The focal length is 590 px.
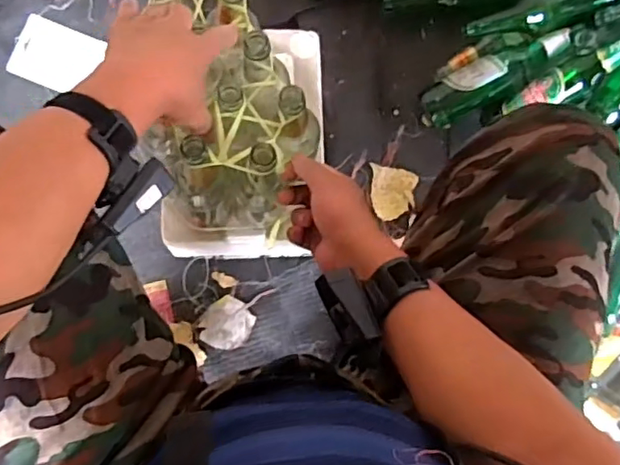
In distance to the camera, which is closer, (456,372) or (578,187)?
(456,372)

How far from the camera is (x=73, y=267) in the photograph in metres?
0.426

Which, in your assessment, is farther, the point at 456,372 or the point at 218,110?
the point at 218,110

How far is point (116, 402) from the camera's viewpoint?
434 mm

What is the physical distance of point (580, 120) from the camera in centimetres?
52.1

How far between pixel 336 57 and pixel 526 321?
2.119 ft

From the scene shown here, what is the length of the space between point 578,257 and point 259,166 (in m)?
0.297

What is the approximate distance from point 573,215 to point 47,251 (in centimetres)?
40.9

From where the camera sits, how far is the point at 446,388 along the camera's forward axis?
443mm

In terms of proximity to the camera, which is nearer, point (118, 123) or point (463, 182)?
point (118, 123)

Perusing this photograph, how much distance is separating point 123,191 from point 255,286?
50.3 cm

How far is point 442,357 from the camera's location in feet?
1.499

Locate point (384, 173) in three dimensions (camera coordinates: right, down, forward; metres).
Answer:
(0.120, -0.095, 0.960)

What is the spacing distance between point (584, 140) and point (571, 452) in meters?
0.267

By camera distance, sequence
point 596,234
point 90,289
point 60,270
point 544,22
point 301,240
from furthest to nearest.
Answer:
point 544,22, point 301,240, point 596,234, point 90,289, point 60,270

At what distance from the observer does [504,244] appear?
50.1cm

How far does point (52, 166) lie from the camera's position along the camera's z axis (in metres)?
0.384

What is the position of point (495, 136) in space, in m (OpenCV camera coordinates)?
(0.174, -0.090, 0.559)

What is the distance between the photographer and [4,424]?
0.405m

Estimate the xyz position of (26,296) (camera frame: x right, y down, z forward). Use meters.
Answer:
(-0.182, 0.041, 0.372)

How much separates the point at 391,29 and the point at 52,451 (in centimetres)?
84.0

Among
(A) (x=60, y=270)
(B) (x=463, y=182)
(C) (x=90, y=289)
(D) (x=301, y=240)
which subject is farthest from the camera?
(D) (x=301, y=240)

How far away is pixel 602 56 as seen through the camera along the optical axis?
865 millimetres
